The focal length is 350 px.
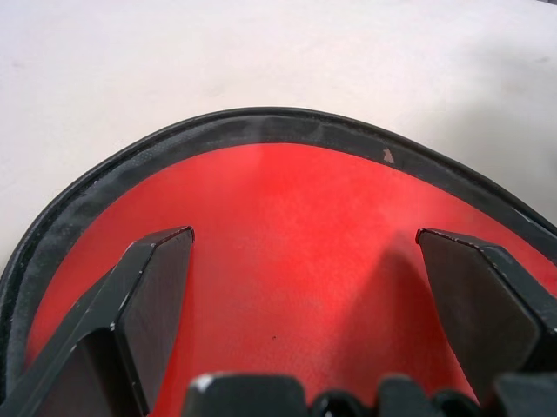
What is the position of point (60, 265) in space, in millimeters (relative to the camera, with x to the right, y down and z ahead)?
(-61, 15, 95)

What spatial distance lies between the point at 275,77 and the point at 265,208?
0.313 ft

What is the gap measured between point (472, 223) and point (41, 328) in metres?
0.14

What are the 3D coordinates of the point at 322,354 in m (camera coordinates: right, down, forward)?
(0.012, 0.040, 0.093)

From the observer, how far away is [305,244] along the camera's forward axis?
111 mm

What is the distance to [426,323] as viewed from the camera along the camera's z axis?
0.10 m

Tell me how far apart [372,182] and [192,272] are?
73 mm

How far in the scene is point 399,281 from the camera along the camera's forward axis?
0.10 metres

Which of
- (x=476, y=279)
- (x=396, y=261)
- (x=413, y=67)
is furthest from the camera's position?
(x=413, y=67)

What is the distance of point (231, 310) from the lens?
9.6 centimetres

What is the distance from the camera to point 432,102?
0.591 feet

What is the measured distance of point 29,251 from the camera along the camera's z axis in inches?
3.73

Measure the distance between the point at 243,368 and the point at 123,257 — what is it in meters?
0.04

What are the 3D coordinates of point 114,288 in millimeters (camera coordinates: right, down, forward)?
(-31, 15, 64)

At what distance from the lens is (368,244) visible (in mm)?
112

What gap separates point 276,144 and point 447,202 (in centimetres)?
6.8

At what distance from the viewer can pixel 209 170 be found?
125 millimetres

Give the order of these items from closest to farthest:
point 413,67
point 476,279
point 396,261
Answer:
point 476,279
point 396,261
point 413,67

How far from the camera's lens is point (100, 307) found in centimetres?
6.0

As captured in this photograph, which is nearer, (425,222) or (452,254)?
(452,254)

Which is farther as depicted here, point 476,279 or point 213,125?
point 213,125

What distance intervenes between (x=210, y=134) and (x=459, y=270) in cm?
9.8
